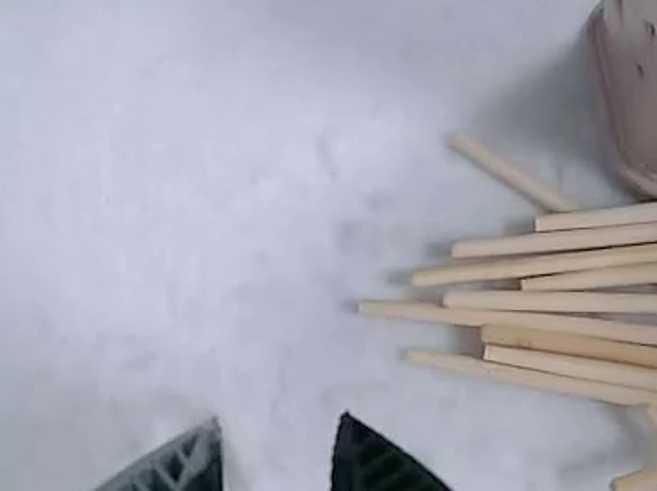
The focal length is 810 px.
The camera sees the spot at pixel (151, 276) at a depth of 25.9 centimeters.
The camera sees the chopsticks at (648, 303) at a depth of 22.8 centimeters.
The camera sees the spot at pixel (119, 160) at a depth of 27.6 centimeters.
